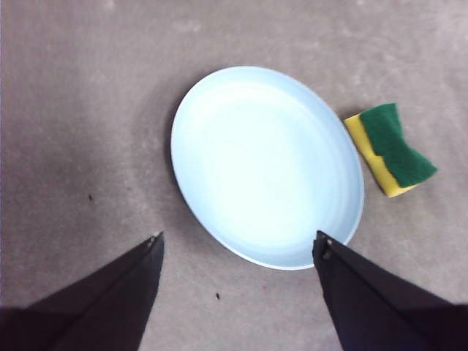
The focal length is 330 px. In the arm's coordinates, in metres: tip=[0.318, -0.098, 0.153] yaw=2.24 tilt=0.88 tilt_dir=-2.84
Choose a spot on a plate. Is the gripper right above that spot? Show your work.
Plate: pixel (268, 172)
Going straight down, the gripper lands at: (164, 287)
Gap right in the picture ≈ 0.090 m
Gap up in the picture ≈ 0.111 m
Picture right, in the arm's axes = (cos(yaw), sin(yaw)) = (cos(2.24), sin(2.24)) = (-0.620, 0.784)
Picture up, in the arm's axes = (-sin(yaw), cos(yaw)) = (-0.784, -0.620)
Move = gap right × picture right + gap up × picture up = 0.090 × (-0.620, 0.784) + 0.111 × (-0.784, -0.620) = (-0.143, 0.002) m
Goal = tip + move = (0.318, -0.098) + (-0.143, 0.002) = (0.175, -0.096) m
Length of the move = √((-0.143)² + 0.002²) = 0.143 m
Lined up (within 0.02 m)? 0.143 ≥ 0.02, so no
